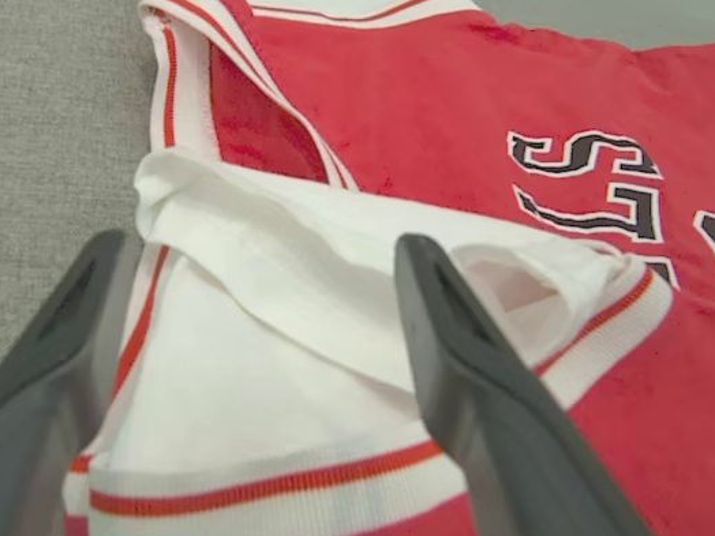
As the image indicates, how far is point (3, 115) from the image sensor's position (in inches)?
7.42

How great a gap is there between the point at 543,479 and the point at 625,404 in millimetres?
124

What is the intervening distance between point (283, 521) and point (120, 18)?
201 mm

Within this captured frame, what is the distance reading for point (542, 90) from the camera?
0.298 metres

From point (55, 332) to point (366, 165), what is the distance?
15.5 centimetres

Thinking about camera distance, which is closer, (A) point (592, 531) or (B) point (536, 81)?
(A) point (592, 531)

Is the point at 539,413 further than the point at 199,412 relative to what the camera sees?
No

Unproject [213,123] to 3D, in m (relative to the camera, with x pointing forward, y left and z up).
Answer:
(0.212, 0.047, 0.048)

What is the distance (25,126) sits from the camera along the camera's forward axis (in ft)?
0.621

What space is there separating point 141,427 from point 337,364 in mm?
47

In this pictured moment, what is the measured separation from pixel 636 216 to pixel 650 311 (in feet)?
0.273

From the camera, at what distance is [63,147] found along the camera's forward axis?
189 mm

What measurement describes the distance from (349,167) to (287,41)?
73 millimetres

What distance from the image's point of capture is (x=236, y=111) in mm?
215

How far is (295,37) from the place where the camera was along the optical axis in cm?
26.1

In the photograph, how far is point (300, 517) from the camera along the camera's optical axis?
130 mm

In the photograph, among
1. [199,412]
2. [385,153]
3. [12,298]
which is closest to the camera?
[199,412]

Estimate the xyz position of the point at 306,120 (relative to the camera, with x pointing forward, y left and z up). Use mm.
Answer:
(209, 16, 47)

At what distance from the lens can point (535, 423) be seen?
0.078 meters

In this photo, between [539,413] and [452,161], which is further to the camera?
[452,161]

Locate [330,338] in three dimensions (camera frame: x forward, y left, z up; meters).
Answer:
(0.157, 0.006, -0.016)

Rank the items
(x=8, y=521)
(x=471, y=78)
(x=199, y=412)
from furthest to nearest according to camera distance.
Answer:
(x=471, y=78), (x=199, y=412), (x=8, y=521)

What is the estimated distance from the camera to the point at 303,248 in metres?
0.161
